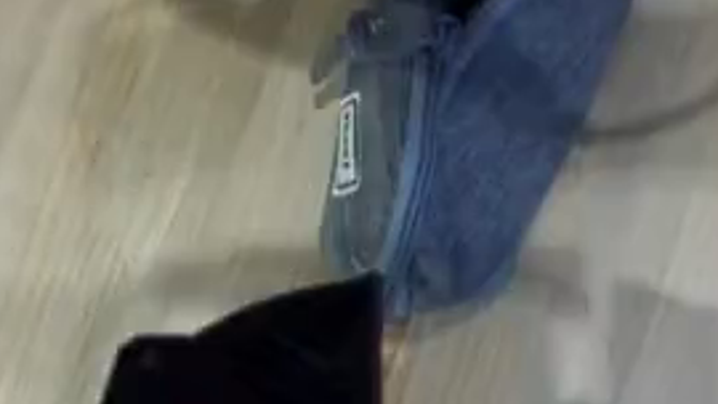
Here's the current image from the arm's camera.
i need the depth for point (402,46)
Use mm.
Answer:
321
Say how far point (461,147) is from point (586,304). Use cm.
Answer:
10.0
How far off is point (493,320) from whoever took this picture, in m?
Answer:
0.390
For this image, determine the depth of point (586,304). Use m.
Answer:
0.390
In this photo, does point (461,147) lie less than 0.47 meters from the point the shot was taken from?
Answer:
Yes.
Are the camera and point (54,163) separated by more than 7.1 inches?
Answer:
Yes.
